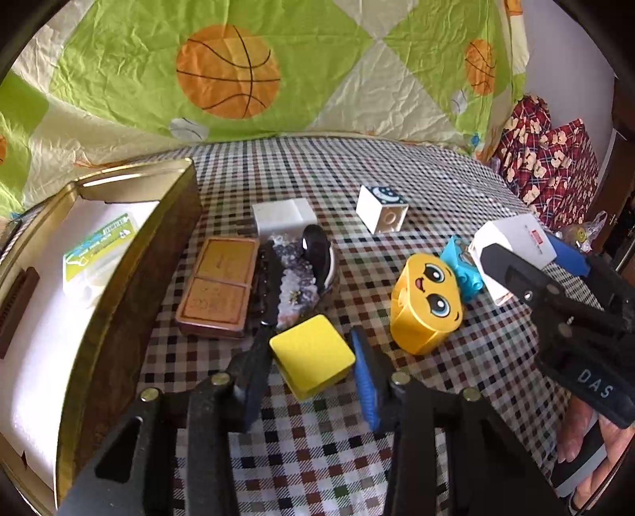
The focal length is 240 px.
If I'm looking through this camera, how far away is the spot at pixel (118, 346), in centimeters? 9.0 cm.
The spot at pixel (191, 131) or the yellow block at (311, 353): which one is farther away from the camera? The spot at pixel (191, 131).
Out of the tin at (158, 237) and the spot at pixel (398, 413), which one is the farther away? The tin at (158, 237).
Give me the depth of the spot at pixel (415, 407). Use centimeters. 6.1 cm.
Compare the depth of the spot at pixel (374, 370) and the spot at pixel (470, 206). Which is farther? The spot at pixel (470, 206).
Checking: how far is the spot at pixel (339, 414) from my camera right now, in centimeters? 10.9 cm.
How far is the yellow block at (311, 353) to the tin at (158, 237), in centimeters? 12.0 cm.
